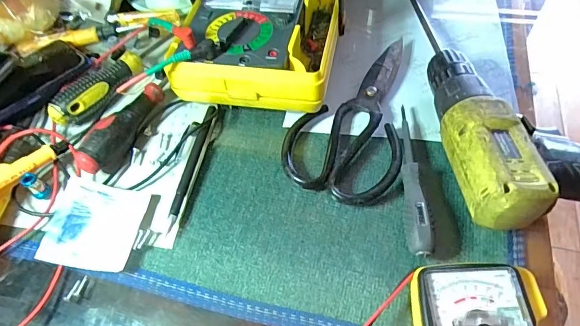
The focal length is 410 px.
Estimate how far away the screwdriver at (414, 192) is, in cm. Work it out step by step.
Edges: (401, 106), (425, 256)
True size across the view ≈ 12.5 cm
Apparent size = √((425 − 401)² + (256 − 106)²) = 152 px
Distance from the camera = focal length × true size ÷ apparent size = 410 × 12.5 ÷ 152 = 33.7 cm
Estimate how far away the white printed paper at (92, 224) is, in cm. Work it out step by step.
Edges: (106, 185), (77, 268)
True size across the view ≈ 7.2 cm
Apparent size = √((106 − 77)² + (268 − 185)²) = 88 px
Distance from the camera = focal length × true size ÷ apparent size = 410 × 7.2 ÷ 88 = 33.5 cm
